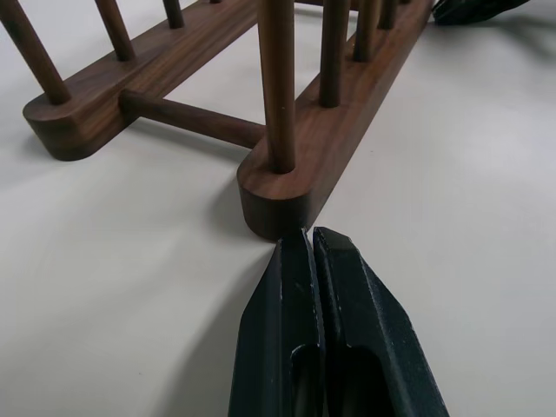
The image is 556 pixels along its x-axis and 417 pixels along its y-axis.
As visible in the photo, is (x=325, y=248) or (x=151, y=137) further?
(x=151, y=137)

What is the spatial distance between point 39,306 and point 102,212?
3.5 cm

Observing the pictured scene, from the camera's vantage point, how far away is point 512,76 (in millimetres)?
168

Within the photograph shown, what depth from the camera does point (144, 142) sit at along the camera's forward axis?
0.144m

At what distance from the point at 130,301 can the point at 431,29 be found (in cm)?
22.1

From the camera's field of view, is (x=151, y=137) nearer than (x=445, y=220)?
No

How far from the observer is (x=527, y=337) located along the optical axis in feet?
0.280

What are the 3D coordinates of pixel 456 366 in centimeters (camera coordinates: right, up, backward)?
(4.3, -3.7, -8.1)

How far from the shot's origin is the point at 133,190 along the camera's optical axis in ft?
0.409

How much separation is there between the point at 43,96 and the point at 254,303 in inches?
5.03

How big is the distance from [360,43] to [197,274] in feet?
0.362

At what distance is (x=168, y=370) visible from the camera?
0.271 feet

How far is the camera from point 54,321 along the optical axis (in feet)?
0.301

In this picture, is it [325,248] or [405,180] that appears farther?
[405,180]

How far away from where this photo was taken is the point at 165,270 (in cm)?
10.2

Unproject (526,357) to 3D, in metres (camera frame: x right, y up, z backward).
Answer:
(0.060, -0.035, -0.082)

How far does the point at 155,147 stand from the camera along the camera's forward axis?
142mm

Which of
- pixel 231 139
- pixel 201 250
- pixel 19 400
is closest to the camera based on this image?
pixel 19 400

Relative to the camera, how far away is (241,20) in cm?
20.8

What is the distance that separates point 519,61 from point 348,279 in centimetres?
18.1

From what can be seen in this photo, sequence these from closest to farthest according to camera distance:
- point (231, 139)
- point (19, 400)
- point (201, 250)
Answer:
point (19, 400) < point (201, 250) < point (231, 139)

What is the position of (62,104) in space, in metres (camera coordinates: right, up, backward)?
(-0.084, 0.042, -0.133)

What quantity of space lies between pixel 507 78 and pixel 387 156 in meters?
0.092
